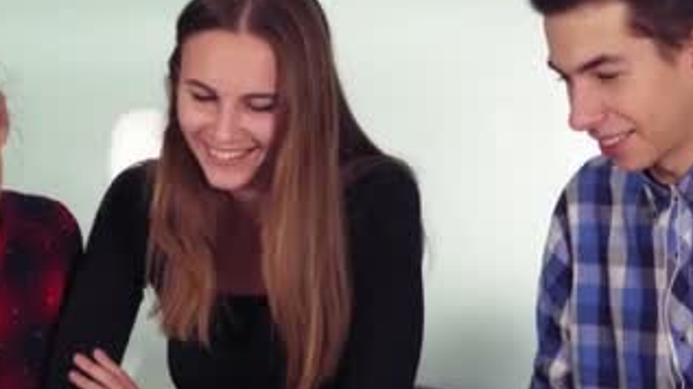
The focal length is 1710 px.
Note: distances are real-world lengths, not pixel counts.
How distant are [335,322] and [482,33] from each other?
1649 millimetres

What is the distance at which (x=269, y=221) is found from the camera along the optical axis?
79.7 inches

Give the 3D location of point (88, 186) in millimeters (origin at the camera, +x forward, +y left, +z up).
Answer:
(3705, 562, 17)

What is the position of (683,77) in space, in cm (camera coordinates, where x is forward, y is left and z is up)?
(187, -37, 13)

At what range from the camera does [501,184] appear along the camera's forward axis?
3525mm

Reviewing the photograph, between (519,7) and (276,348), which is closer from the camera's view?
(276,348)

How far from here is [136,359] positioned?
363 centimetres

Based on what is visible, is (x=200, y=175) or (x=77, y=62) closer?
(x=200, y=175)

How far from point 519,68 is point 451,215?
33cm

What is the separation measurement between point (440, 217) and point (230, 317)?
149cm

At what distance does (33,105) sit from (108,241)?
5.59 feet

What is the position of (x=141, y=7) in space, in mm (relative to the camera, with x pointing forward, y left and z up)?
(3705, 446, 405)

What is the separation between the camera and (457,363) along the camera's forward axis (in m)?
3.52

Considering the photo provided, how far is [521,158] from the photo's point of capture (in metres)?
3.52

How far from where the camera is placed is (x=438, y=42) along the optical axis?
3.57 m

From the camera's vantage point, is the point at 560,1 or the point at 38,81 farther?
the point at 38,81

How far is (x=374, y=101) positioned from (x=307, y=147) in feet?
5.15

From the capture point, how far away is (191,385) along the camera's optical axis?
2149 millimetres

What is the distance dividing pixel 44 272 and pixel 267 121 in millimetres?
339

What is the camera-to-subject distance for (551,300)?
206 centimetres

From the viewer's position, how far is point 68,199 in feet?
12.2
